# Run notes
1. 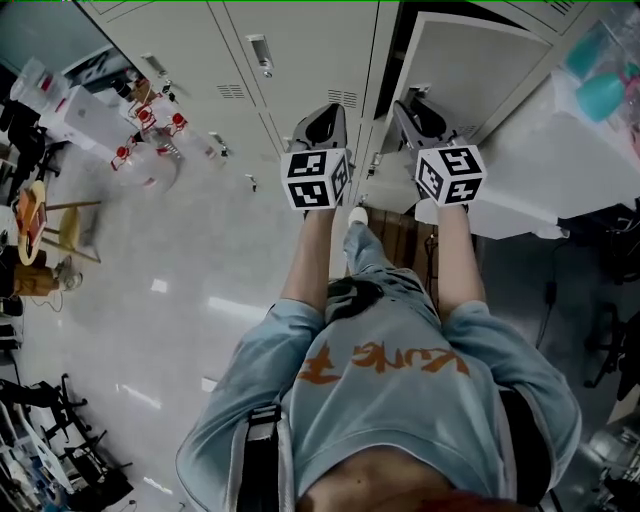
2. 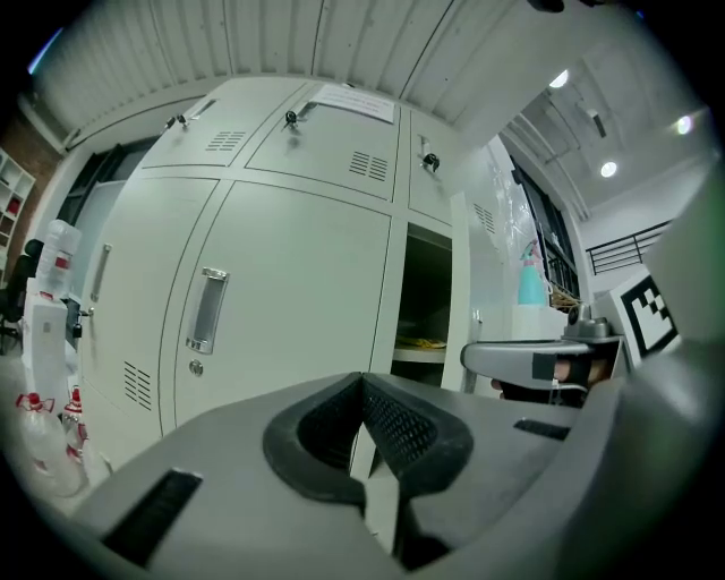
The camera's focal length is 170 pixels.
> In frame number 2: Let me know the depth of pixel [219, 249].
19.1 centimeters
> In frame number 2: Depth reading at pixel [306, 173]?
24.3 centimeters
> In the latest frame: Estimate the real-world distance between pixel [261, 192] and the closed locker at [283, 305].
17.9 centimeters
